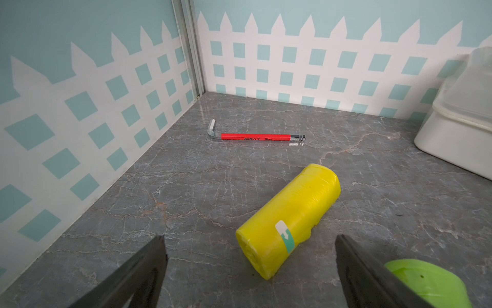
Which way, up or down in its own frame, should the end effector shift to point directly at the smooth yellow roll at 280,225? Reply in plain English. In the end effector's frame, the vertical direction toward the smooth yellow roll at 280,225 is down.
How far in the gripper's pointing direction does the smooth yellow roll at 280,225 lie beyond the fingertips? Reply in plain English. Only counting the approach direction, the smooth yellow roll at 280,225 is forward of the fingertip plane by 5 centimeters.
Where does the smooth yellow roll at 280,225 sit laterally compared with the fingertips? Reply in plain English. The lateral shift required before the jaws line up with the smooth yellow roll at 280,225 is 3 centimeters right.
